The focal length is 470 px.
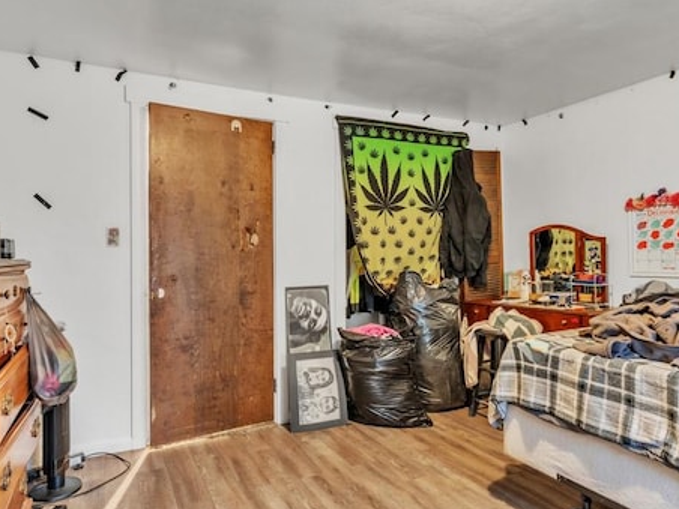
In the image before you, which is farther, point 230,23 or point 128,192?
point 128,192

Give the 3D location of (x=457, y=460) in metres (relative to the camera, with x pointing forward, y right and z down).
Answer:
(2.71, 0.67, 1.19)

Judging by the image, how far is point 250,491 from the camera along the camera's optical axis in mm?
2328

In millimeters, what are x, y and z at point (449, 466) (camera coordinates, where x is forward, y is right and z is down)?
(2625, 613, 1186)

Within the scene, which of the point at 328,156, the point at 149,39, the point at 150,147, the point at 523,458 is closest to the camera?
the point at 523,458

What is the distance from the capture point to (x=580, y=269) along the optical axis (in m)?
3.72

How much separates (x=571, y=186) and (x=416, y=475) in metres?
2.61

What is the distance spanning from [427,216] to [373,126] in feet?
2.80

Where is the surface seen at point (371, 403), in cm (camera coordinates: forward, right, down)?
(324, 22, 103)

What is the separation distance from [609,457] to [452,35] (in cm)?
207

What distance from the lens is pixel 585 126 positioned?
371 centimetres

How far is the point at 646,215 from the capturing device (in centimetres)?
331

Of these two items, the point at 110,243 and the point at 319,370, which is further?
the point at 319,370

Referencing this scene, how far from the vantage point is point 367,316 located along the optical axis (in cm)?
384

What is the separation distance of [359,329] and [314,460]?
3.53 feet

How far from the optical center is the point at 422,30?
2431 mm

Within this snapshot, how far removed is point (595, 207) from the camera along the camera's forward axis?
3656mm

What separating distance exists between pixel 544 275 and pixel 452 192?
1.03m

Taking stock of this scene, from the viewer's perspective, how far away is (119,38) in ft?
7.94

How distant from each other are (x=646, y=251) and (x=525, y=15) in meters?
1.95

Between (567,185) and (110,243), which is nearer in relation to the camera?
(110,243)

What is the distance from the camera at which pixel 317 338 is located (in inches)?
136

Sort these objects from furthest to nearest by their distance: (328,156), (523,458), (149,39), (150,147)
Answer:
(328,156) → (150,147) → (149,39) → (523,458)
